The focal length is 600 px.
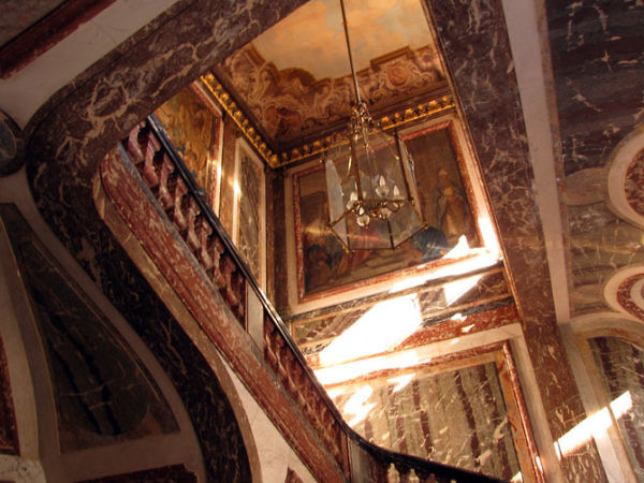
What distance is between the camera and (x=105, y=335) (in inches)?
152

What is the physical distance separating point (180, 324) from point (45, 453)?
5.03ft

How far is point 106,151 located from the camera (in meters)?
3.16

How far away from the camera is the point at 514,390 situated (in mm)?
6469

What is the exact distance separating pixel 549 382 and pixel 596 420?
56 centimetres

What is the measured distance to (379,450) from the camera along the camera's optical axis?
5.21 metres

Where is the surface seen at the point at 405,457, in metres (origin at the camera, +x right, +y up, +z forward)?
(0.68, -1.77, 4.92)

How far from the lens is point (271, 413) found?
424cm

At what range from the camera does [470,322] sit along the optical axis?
7.14m

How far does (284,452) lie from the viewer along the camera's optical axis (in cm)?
432

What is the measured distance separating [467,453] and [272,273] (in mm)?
3836

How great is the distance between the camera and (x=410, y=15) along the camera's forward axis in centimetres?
885

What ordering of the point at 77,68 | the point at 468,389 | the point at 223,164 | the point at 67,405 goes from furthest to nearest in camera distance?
the point at 223,164 → the point at 468,389 → the point at 67,405 → the point at 77,68

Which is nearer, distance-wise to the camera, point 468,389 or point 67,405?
point 67,405

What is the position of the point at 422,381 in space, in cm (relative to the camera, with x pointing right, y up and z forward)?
(117, -163, 699)

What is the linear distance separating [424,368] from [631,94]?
4018 mm

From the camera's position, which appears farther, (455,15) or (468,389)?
(468,389)

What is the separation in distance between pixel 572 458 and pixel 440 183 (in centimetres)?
419

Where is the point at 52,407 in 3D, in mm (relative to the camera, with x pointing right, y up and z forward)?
(-1880, -1155, 4184)

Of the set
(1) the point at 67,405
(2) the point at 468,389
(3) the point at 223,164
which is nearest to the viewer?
(1) the point at 67,405

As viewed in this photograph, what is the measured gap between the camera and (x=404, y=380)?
7074 millimetres

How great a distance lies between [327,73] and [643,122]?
6.08m

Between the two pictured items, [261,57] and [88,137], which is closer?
[88,137]
